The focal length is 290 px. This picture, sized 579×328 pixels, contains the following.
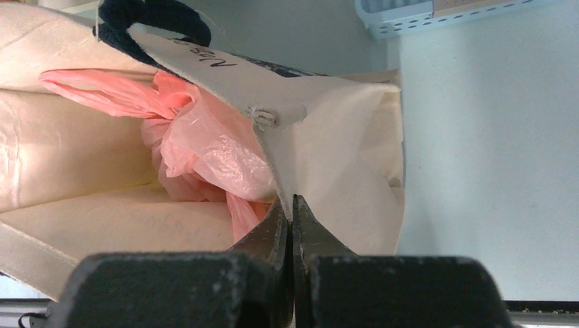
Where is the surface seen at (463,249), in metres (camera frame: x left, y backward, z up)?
(-0.195, -0.331, -0.095)

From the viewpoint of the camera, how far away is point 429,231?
341mm

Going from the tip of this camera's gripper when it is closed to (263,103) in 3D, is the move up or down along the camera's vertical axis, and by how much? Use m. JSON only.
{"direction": "up", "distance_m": 0.040}

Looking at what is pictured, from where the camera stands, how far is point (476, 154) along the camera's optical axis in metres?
0.322

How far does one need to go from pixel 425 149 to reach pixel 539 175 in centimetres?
11.5

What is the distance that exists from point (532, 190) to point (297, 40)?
319 millimetres

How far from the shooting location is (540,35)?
299 millimetres

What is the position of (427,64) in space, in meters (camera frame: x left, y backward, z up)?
(-0.155, -0.334, 0.115)

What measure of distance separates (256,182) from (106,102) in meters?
0.161

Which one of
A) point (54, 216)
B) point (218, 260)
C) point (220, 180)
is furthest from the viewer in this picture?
point (54, 216)

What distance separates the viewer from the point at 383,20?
0.900 feet

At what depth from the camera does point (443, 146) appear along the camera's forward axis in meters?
0.332

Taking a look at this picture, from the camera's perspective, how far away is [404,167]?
34.6 centimetres

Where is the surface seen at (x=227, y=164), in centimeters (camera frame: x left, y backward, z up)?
(4.2, -19.4, 0.1)

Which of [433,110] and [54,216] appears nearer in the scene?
[54,216]

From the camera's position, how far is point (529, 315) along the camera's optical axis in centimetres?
31.2

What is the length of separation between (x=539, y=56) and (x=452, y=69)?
0.080 m

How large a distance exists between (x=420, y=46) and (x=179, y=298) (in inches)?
14.72

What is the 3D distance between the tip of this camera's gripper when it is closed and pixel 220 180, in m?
0.070

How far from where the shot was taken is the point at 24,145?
249 millimetres

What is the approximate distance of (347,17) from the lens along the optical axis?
0.360m

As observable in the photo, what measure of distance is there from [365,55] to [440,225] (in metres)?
0.220

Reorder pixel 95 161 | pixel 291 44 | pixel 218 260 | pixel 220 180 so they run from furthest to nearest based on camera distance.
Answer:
pixel 291 44
pixel 95 161
pixel 220 180
pixel 218 260

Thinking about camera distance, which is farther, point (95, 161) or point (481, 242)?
point (481, 242)

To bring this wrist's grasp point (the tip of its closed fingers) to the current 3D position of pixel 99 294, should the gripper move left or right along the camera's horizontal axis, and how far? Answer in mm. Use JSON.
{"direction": "left", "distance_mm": 21}

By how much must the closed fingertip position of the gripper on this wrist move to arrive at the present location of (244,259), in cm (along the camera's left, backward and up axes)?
(0.5, 11.4, 0.6)
